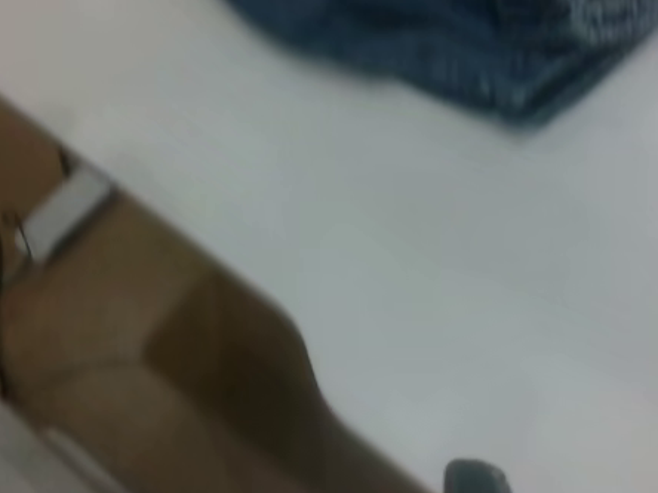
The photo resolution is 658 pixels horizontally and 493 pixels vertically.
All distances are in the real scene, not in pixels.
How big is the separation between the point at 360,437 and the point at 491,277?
94 mm

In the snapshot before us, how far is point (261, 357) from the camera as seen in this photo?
1328 mm

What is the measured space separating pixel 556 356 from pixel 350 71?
176mm

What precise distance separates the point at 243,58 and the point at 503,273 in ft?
0.57

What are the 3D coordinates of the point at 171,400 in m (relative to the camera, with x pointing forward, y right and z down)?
(1.317, -0.231, 0.226)

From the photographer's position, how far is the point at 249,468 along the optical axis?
1.27 metres

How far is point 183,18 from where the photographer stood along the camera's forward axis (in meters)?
0.48

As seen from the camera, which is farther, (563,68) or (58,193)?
(58,193)

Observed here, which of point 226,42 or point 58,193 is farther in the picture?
point 58,193

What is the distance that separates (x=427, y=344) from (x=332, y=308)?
0.152 feet

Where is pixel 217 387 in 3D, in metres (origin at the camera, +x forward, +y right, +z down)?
(1.318, -0.164, 0.207)

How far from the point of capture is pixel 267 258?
16.68 inches

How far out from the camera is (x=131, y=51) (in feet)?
1.57

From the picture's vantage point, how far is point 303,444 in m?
1.27

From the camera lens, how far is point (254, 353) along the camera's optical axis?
52.45 inches

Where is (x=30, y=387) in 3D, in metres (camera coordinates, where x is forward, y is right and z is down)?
(1.345, -0.443, 0.210)

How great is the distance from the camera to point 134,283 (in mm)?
1393

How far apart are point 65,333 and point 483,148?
41.82 inches

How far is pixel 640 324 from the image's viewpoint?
15.63 inches

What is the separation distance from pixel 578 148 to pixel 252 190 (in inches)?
6.21

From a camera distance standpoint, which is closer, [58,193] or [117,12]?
[117,12]
